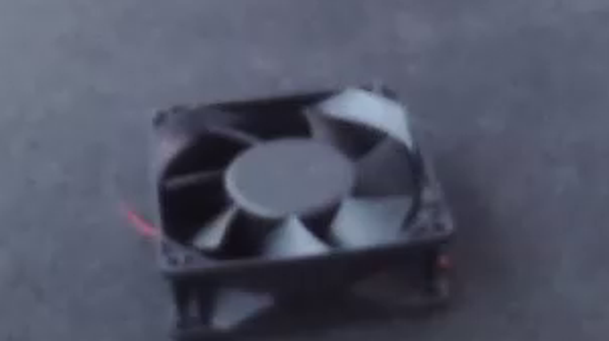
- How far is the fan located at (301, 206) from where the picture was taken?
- 14.3 inches
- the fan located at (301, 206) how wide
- 3.6 inches
